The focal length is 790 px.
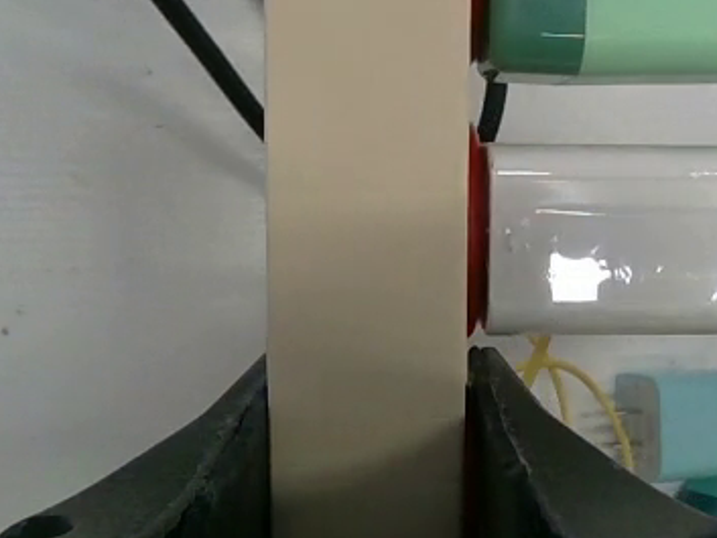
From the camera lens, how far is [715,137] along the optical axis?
0.346 meters

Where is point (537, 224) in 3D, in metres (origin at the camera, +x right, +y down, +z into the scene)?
(0.025, -0.006, 0.109)

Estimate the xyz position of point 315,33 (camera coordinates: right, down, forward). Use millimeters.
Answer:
(-5, -30, 101)

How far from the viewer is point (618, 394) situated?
31.7cm

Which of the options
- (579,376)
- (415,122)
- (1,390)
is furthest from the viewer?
(579,376)

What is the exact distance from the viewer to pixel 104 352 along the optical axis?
249 millimetres

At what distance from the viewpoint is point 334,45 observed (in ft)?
0.333

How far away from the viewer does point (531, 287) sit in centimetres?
11.0

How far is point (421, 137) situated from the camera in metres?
0.104

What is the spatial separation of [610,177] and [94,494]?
76 millimetres

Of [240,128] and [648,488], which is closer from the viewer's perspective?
[648,488]

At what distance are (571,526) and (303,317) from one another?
0.161ft

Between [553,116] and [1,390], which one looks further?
[553,116]

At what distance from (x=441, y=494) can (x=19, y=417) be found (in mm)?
171

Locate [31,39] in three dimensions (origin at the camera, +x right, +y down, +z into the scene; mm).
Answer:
(-98, -70, 245)

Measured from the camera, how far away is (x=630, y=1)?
0.103m

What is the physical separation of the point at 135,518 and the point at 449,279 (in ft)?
0.161

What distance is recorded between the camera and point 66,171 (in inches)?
9.73

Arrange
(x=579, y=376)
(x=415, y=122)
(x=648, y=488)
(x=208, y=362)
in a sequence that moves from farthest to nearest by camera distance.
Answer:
(x=579, y=376) > (x=208, y=362) > (x=415, y=122) > (x=648, y=488)

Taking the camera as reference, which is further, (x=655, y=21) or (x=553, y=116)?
(x=553, y=116)

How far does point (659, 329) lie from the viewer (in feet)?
0.368

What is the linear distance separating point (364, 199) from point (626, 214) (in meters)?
0.037

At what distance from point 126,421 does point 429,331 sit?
168 mm
